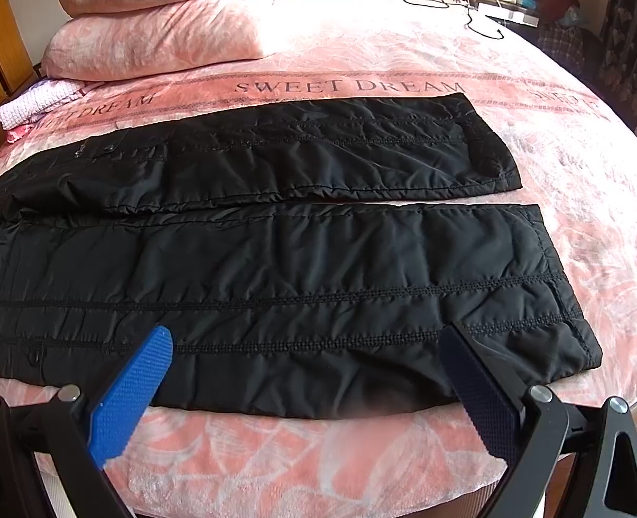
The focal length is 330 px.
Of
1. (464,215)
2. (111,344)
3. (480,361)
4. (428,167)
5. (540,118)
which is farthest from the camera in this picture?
(540,118)

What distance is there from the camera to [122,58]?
1.734ft

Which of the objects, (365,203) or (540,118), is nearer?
(365,203)

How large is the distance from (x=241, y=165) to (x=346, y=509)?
1.158 ft

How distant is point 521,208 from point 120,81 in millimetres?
851

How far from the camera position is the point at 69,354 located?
0.240 m

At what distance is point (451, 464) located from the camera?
0.189m

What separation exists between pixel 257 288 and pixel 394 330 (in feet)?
0.397

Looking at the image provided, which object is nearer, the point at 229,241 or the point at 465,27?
the point at 229,241

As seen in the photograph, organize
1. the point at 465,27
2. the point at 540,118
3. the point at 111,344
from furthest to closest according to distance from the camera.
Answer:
the point at 465,27
the point at 540,118
the point at 111,344

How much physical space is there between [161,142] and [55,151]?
0.899 feet

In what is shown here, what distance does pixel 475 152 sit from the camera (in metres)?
0.369

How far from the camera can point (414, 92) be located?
47.7cm

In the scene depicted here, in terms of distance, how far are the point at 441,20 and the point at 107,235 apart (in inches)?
41.59

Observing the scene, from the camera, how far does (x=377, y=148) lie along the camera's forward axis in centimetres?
37.5

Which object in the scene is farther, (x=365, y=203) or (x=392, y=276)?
(x=365, y=203)

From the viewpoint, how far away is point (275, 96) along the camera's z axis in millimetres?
477

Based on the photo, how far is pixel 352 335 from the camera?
252mm

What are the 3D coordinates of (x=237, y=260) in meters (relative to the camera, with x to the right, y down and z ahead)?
(-0.076, 0.001, 0.296)

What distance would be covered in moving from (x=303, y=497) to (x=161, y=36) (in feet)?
2.576

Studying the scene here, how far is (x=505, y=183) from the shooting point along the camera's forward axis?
13.35 inches

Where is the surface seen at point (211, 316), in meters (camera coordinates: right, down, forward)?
(-0.092, 0.051, 0.268)

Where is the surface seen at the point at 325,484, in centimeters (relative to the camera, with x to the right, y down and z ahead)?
(0.6, 16.2, 19.1)
